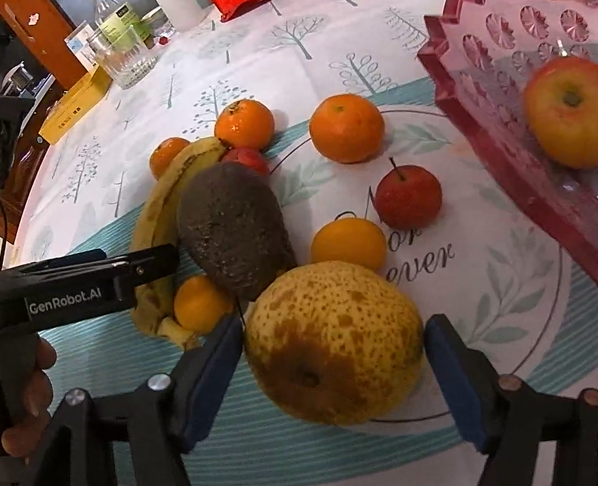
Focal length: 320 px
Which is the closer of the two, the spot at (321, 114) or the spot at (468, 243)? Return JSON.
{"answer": "spot at (468, 243)"}

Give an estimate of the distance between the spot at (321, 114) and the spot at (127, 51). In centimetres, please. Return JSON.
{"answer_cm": 42.5}

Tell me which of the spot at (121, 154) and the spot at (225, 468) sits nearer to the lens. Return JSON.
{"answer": "spot at (225, 468)"}

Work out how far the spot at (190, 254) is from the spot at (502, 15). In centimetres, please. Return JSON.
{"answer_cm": 25.9}

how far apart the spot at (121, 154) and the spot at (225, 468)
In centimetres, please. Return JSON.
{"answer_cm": 33.4}

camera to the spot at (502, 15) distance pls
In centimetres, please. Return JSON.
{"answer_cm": 14.3}

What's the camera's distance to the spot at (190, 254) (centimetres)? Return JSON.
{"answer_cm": 15.9}

